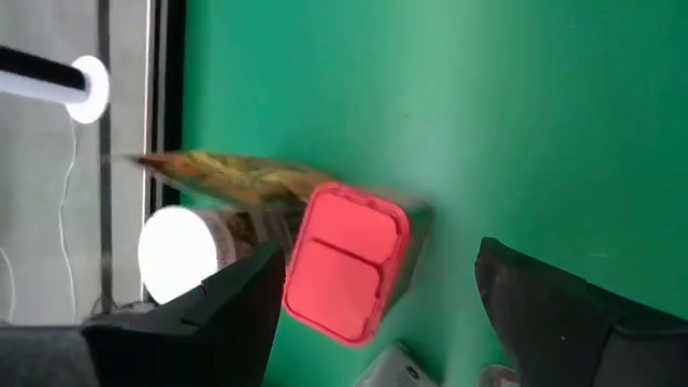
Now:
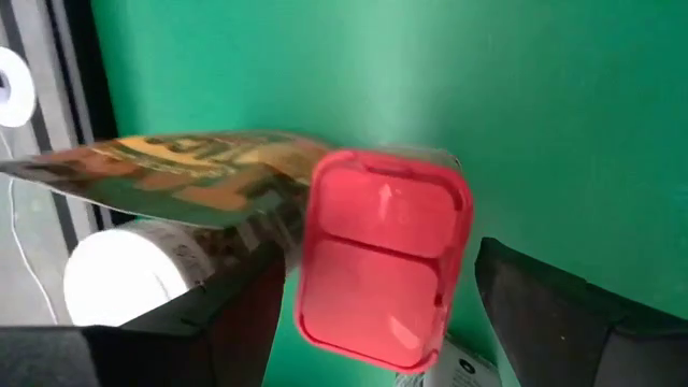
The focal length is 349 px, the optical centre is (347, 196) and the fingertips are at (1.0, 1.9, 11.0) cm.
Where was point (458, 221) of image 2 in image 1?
[397, 242]
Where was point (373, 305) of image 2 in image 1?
[336, 291]
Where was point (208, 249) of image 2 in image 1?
[233, 233]
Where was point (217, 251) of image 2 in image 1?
[239, 235]
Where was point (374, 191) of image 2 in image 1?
[347, 213]
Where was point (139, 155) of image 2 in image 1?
[202, 164]
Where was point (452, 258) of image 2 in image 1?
[391, 267]
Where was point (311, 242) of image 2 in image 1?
[301, 240]
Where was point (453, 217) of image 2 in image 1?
[394, 238]
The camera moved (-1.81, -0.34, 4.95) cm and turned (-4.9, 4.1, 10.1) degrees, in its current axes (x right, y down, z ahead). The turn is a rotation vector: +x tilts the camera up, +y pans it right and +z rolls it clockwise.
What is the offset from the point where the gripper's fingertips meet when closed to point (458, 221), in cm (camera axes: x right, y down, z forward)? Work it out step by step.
Match in image 1: (397, 242)
Lens distortion: small
With the camera's turn undone = (397, 242) rotated by (4.9, -4.1, -10.1) degrees = (376, 205)
Parallax in x = 376 - 458 = -82 px
Pixels from centre = 376 - 347 = 29 px
Depth = (focal length × move right - pixels from centre × move ahead) / parallax = (349 × (-1.81) - 29 × 4.95) / (-82) = (-631.69 - 143.55) / (-82) = -775.24 / (-82) = 9.5 cm
Right of the camera = (x - centre x) × depth / focal length = (458 - 347) × 9.5 / 349 = 3.0 cm
Down from the camera = (y - centre y) × depth / focal length = (221 - 196) × 9.5 / 349 = 0.7 cm
Offset = (right, down, depth) - fingertips = (3.0, 0.7, 9.5) - (1.0, 1.9, 11.0) = (2.0, -1.2, -1.5) cm
Between the fingers? maybe
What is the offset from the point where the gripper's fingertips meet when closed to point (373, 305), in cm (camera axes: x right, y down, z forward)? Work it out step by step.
Match in image 1: (336, 291)
Lens distortion: small
With the camera's turn undone = (336, 291) rotated by (4.9, -4.1, -10.1) degrees = (325, 263)
Parallax in x = 325 - 373 = -48 px
Pixels from centre = 325 - 347 = -22 px
Depth = (focal length × move right - pixels from centre × move ahead) / parallax = (349 × (-1.81) - (-22) × 4.95) / (-48) = (-631.69 - (-108.9)) / (-48) = -522.79 / (-48) = 10.9 cm
Right of the camera = (x - centre x) × depth / focal length = (373 - 347) × 10.9 / 349 = 0.8 cm
Down from the camera = (y - centre y) × depth / focal length = (305 - 196) × 10.9 / 349 = 3.4 cm
Offset = (right, down, depth) - fingertips = (0.8, 3.4, 10.9) - (1.0, 1.9, 11.0) = (-0.2, 1.5, -0.1) cm
Between the fingers? maybe
